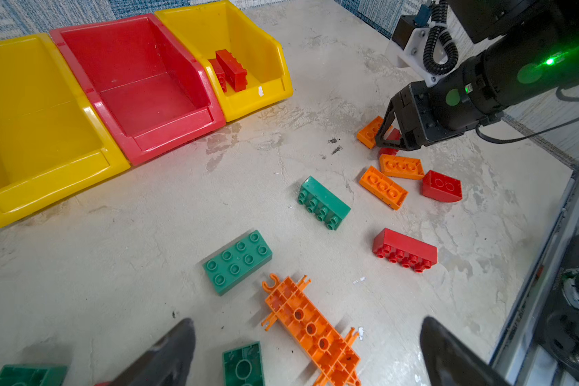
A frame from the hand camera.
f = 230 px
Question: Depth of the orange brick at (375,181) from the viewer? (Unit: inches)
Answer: About 13.0 inches.

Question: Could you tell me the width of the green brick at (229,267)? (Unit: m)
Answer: About 0.033 metres.

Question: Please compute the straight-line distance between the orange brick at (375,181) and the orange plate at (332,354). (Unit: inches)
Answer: About 8.3 inches.

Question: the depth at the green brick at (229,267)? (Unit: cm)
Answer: About 23.1 centimetres.

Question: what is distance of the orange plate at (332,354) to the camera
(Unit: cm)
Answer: About 20.7 centimetres.

